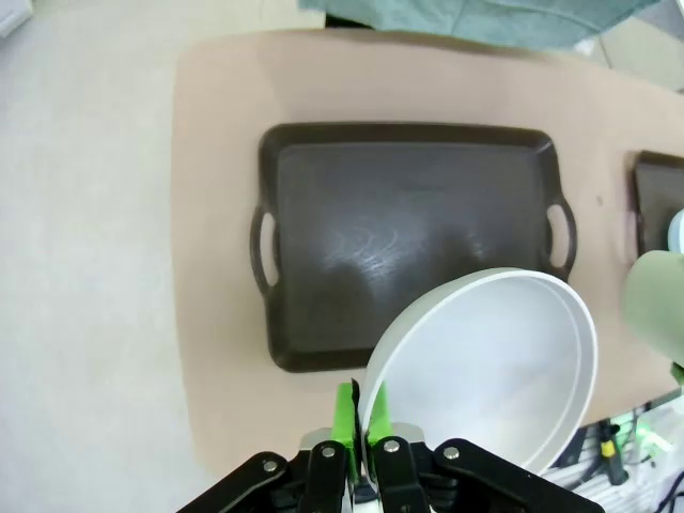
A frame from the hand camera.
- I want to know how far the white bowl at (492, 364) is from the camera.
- 0.174 m.
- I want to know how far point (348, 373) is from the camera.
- 0.475 m.
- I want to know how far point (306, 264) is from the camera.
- 0.461 m.
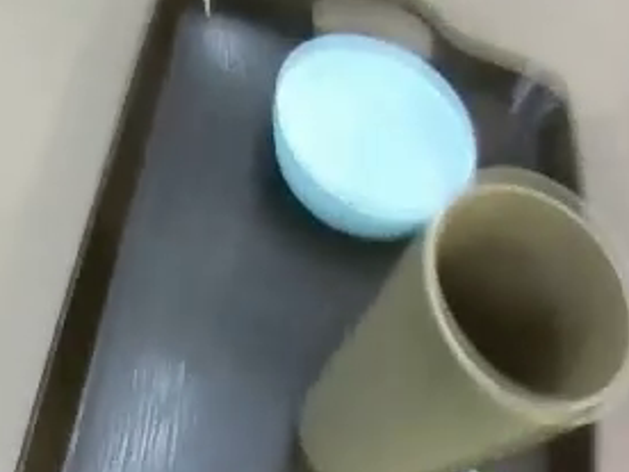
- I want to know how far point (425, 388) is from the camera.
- 0.273 m.
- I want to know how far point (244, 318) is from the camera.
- 0.415 m.
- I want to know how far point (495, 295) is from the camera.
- 0.340 m.
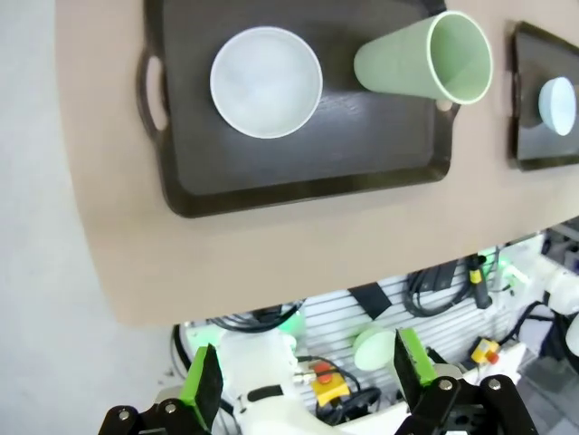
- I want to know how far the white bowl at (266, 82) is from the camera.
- 0.354 m.
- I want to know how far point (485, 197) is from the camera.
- 0.603 m.
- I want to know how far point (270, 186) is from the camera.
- 0.414 m.
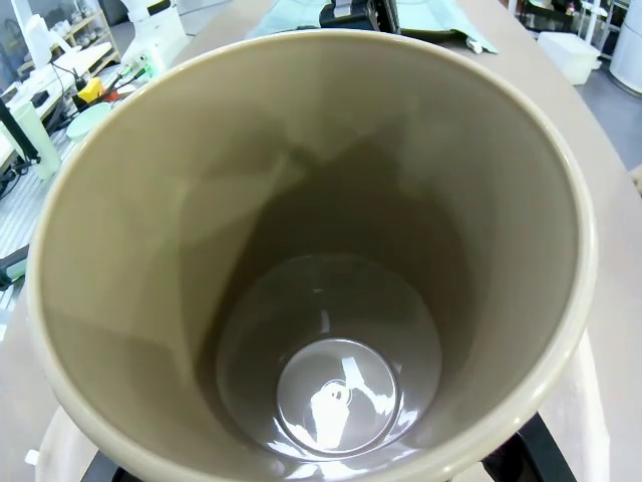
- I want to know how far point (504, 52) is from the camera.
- 0.410 m.
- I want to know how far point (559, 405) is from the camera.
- 0.163 m.
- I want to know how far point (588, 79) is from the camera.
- 1.981 m.
